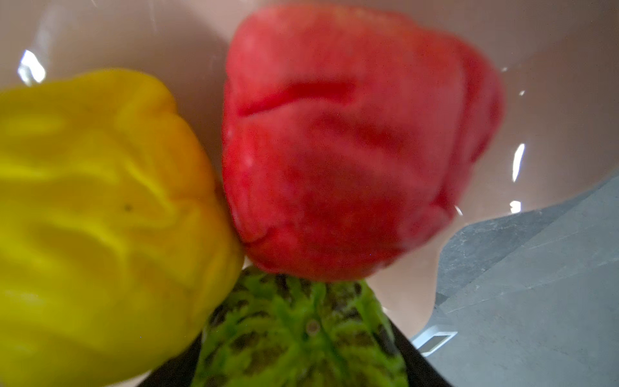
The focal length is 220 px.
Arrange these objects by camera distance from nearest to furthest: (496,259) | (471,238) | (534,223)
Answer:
1. (471,238)
2. (534,223)
3. (496,259)

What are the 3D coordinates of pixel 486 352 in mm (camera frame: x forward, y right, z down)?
(402, 354, 276)

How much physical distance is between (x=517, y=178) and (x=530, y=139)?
0.049ft

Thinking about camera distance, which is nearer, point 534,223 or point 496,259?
point 534,223

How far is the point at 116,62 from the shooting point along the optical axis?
0.060 metres

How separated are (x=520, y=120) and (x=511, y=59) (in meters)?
0.020

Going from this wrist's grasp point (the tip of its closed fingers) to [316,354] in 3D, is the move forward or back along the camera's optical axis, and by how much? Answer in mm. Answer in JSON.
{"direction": "back", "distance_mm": 35}

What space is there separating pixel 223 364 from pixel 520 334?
56.5 centimetres

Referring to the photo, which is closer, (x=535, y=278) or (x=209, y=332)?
(x=209, y=332)

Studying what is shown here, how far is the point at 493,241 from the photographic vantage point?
0.301 meters

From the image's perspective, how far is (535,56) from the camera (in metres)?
0.062

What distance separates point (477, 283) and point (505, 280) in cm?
4.4

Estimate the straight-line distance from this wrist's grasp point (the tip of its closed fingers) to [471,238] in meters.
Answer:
0.276

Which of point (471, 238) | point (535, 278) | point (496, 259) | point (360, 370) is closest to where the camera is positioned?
point (360, 370)

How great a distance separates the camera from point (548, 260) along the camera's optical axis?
385mm

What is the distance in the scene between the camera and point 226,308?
64mm

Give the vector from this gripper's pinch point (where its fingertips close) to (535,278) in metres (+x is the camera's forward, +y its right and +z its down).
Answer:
(0.296, 0.433, 0.092)

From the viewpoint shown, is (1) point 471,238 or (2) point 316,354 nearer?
(2) point 316,354

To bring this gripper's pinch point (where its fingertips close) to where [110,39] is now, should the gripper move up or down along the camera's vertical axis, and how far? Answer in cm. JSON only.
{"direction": "up", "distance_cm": 8.9}

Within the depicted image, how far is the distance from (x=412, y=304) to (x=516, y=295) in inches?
18.43

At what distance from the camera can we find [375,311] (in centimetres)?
6.8

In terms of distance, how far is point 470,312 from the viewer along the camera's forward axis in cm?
42.9

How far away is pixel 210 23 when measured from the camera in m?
0.060

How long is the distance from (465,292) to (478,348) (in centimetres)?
9.2

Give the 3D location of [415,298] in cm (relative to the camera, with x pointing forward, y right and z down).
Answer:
(11.0, 6.1, 5.0)

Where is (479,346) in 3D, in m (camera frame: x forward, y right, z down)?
(0.409, 0.348, 0.270)

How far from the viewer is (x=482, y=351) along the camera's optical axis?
1.330ft
